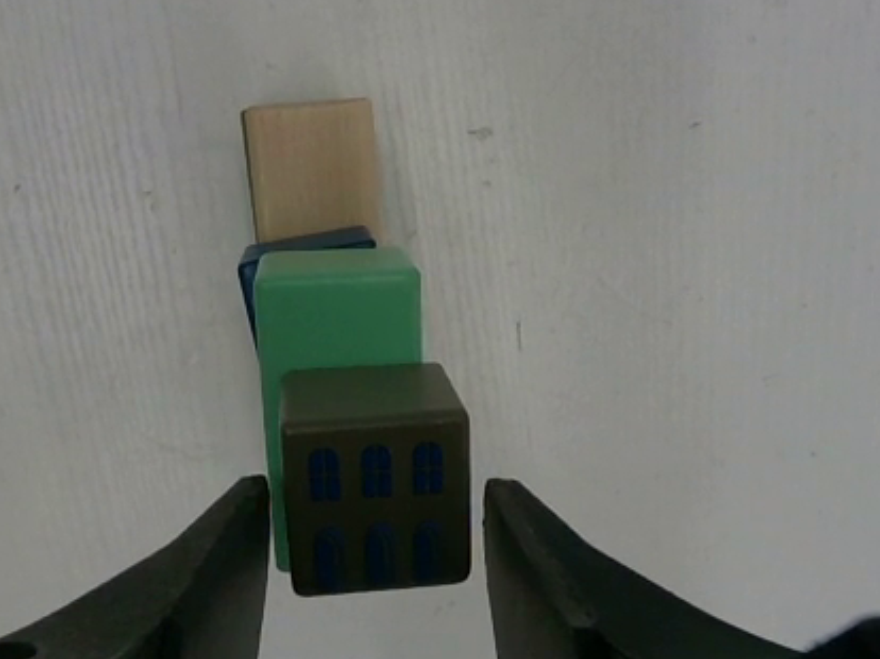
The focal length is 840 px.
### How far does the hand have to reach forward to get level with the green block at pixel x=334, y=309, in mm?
approx. 21 mm

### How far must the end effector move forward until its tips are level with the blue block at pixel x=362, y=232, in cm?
approx. 6.8 cm

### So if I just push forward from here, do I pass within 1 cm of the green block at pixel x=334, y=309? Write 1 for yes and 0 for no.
0

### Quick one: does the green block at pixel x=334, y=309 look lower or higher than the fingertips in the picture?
higher

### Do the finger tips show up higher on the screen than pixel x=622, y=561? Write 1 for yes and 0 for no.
1

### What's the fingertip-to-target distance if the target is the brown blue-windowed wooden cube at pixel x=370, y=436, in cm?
approx. 2.5 cm

